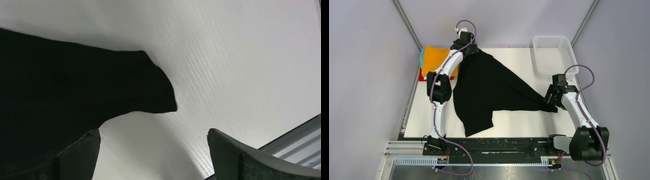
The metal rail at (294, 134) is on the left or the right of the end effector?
Right.
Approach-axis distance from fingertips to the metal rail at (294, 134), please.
68 millimeters.
